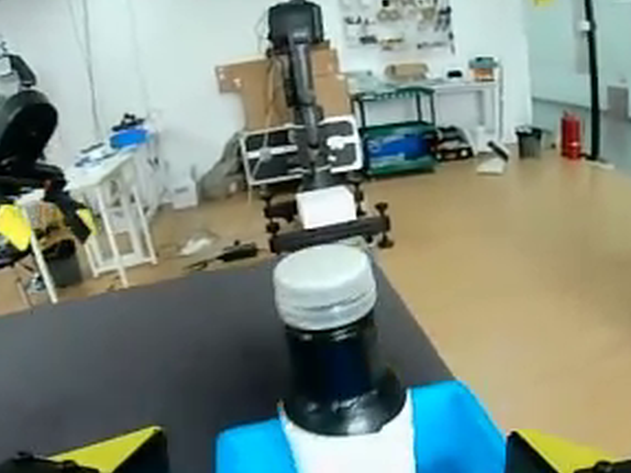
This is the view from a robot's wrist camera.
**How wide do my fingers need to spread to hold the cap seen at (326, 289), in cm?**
My estimate is 3.6cm.

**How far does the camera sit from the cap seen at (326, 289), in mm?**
170mm, roughly.

